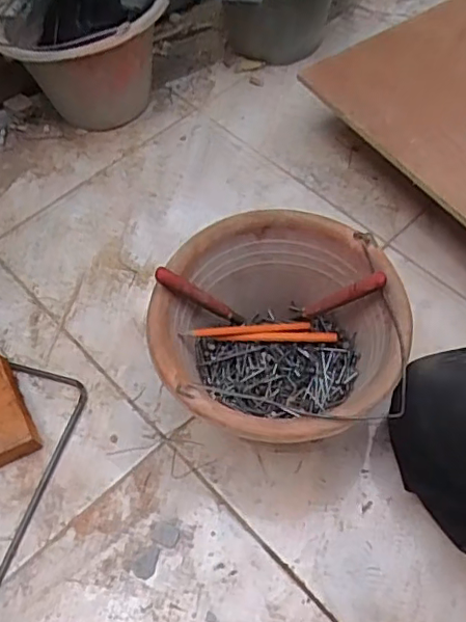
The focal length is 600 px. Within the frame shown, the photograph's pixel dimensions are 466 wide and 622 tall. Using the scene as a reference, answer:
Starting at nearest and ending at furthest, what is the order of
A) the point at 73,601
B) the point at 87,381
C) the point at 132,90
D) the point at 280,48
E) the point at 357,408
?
the point at 357,408
the point at 73,601
the point at 87,381
the point at 132,90
the point at 280,48

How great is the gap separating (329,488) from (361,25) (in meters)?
0.86

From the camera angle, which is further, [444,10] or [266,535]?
[444,10]

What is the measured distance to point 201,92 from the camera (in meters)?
1.00

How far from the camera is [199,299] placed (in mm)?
641

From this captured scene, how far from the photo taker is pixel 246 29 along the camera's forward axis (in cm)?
99.7

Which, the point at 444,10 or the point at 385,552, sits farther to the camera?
the point at 444,10

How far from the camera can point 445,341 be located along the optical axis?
765 millimetres

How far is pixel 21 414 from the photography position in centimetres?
66.9

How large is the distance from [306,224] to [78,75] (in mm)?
430

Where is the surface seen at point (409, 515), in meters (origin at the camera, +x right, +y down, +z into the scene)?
(0.186, 0.215, 0.636)

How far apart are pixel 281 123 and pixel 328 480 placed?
0.57 m

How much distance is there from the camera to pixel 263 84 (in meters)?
1.01

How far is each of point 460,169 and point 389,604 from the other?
49.7cm

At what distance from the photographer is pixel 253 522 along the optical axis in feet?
2.12

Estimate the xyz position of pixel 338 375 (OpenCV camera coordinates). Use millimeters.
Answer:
(115, 69, 652)

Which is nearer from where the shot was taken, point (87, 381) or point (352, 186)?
point (87, 381)

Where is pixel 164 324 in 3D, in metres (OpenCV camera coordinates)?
(-0.068, 0.013, 0.604)

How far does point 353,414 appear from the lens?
53.1 centimetres

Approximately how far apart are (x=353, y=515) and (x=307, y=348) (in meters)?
0.18

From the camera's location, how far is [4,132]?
3.160 ft

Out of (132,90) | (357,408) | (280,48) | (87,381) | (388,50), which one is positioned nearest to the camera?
(357,408)

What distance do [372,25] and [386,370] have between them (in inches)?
32.27
